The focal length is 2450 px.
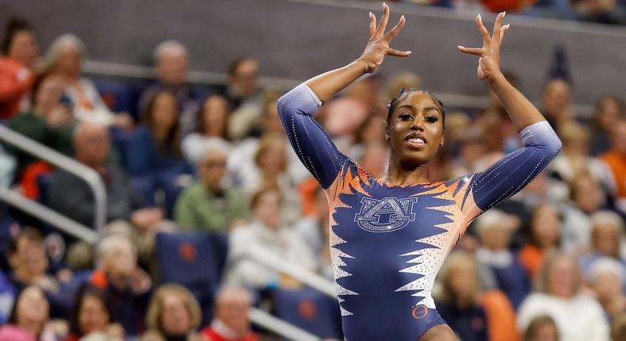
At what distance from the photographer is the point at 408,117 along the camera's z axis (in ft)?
26.9

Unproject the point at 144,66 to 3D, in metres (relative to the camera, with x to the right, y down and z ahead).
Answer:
(-1.42, -0.88, 20.61)

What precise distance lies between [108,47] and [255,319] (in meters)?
5.46

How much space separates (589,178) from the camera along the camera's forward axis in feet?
64.3

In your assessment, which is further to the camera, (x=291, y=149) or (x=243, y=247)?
(x=291, y=149)

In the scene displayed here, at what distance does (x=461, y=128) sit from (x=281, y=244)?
3.89 m

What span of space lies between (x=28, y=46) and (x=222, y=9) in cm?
359

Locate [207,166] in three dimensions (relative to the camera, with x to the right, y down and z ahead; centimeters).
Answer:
(-72, -2, 1669)

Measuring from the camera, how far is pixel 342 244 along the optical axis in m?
8.12

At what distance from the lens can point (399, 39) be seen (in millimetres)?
22219

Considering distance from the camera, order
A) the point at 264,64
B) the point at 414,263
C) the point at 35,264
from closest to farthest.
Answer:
the point at 414,263 < the point at 35,264 < the point at 264,64

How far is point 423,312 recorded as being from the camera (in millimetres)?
7891

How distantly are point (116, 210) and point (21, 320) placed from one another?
111 inches

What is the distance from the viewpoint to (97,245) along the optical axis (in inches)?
615

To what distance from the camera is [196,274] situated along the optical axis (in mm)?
15828

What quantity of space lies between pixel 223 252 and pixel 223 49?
5.44 m

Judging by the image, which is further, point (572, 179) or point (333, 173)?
point (572, 179)

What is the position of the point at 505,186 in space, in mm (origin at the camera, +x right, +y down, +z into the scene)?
(631, 53, 8055)

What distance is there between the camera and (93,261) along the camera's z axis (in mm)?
15695

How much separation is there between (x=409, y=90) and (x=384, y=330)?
3.18ft

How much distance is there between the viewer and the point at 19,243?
47.7ft

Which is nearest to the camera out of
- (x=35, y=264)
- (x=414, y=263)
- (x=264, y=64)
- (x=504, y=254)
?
(x=414, y=263)
